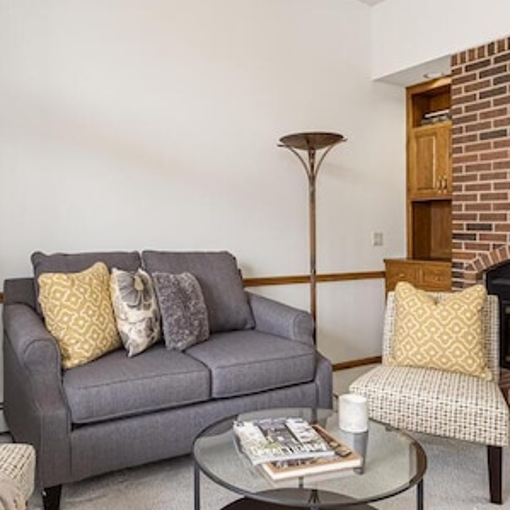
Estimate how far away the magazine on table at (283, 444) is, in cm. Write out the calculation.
Edges: (237, 444), (322, 437)
Physical size ≈ 26.3 cm
Size in the image = √((322 - 237)² + (444 - 437)²) = 85 px
Focal length ≈ 550 px
Distance from the camera = focal length × physical size / size in the image = 550 × 26.3 / 85 = 170.2 cm
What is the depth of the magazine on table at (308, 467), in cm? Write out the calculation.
Edges: (261, 468), (359, 455)
Physical size ≈ 28.0 cm
Size in the image = √((359 - 261)² + (468 - 455)²) = 99 px
Distance from the camera = focal length × physical size / size in the image = 550 × 28.0 / 99 = 155.6 cm
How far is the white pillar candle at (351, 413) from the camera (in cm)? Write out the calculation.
Edges: (353, 392), (353, 433)
Physical size ≈ 13.4 cm
Size in the image = 433 - 392 = 41 px
Distance from the camera = focal length × physical size / size in the image = 550 × 13.4 / 41 = 179.8 cm
